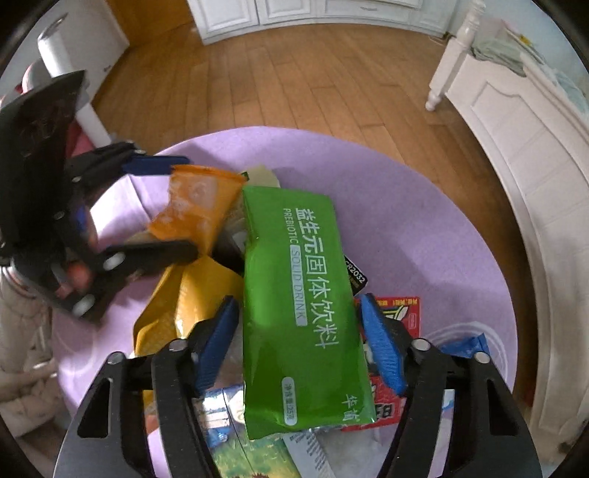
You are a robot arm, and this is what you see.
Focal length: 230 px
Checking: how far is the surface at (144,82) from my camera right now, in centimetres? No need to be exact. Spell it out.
One hundred ten centimetres
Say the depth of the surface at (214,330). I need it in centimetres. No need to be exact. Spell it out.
Nine centimetres
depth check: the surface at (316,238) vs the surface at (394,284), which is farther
The surface at (394,284)
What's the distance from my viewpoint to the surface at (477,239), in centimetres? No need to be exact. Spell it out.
Seventeen centimetres
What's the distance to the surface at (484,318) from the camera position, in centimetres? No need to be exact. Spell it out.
Sixteen centimetres
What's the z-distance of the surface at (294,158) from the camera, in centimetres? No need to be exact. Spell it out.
Twenty centimetres
